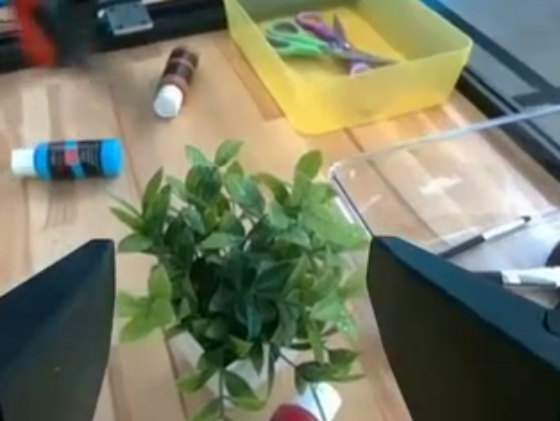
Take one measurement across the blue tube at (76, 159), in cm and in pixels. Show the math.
Physical size ~ 10.4 cm
Opposite edges: (11, 163), (123, 157)
Size in the image = sqrt((123 - 11)**2 + (163 - 157)**2) = 112 px
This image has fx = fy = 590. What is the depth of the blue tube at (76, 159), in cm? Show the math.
Depth = focal length * physical size / size in the image = 590 * 10.4 / 112 = 54.8 cm
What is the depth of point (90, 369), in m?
0.09
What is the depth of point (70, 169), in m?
0.53
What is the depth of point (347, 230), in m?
0.30
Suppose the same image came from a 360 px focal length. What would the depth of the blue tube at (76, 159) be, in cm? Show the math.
Depth = focal length * physical size / size in the image = 360 * 10.4 / 112 = 33.4 cm
